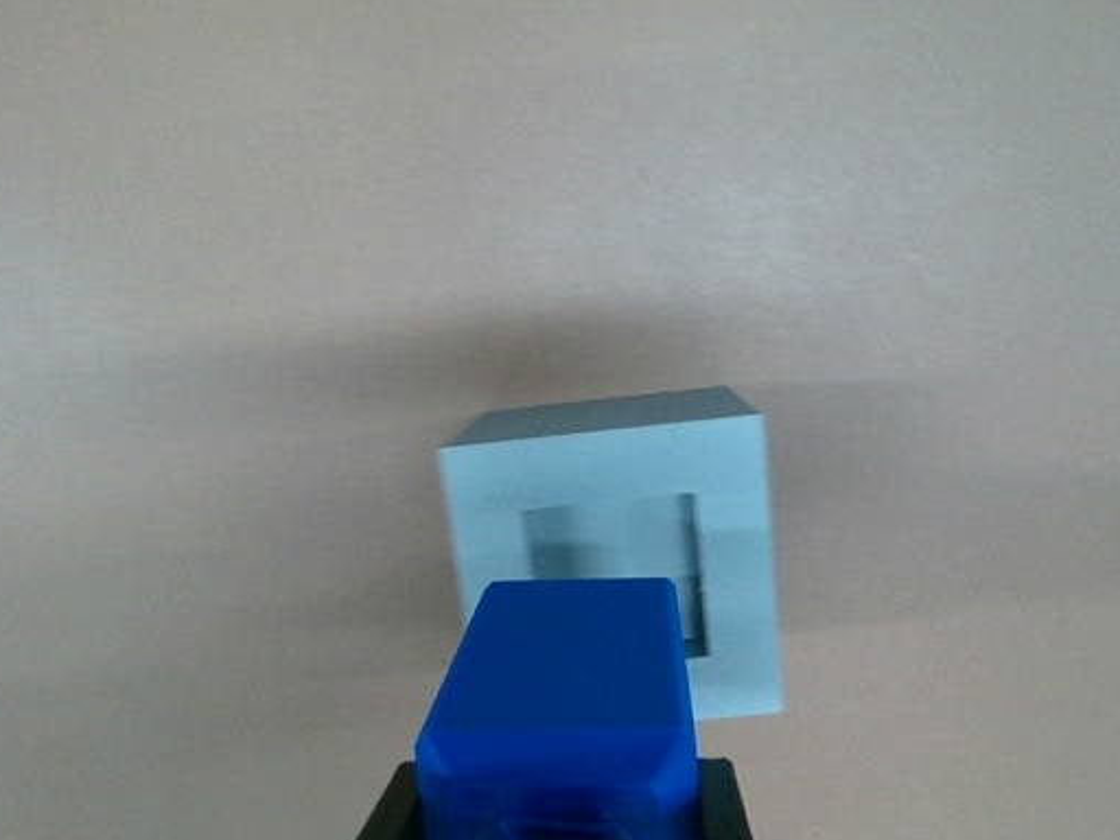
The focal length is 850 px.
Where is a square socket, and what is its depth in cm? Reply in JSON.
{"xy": [611, 558], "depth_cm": 24.7}
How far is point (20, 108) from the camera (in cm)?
28.5
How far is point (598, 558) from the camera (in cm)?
24.7
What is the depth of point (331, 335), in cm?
30.2
